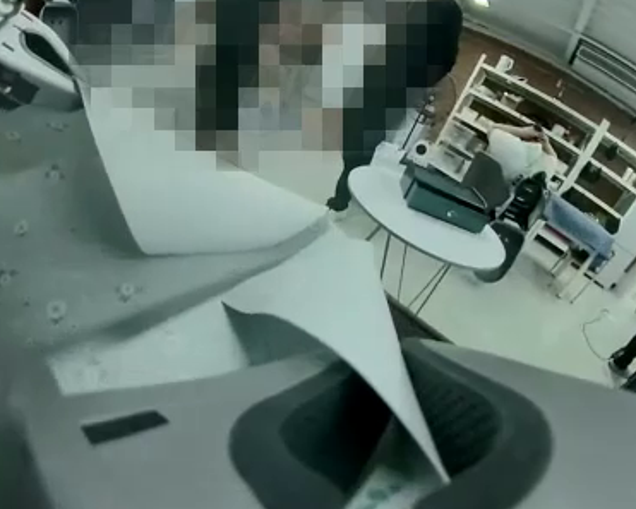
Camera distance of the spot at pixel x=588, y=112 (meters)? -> ~2.01 metres.
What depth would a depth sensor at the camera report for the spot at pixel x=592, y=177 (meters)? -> ~2.03 metres.
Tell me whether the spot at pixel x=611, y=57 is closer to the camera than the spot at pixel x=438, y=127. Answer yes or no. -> Yes.
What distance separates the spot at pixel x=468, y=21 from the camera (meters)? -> ~2.71 metres.
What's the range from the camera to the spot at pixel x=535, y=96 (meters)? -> ~2.26 metres.
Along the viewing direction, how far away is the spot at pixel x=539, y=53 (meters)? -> ~2.18 metres.
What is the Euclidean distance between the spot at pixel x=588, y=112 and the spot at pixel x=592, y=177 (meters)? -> ~1.11 metres.
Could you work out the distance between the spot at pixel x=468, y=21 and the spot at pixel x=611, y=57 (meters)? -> ~2.43 metres.
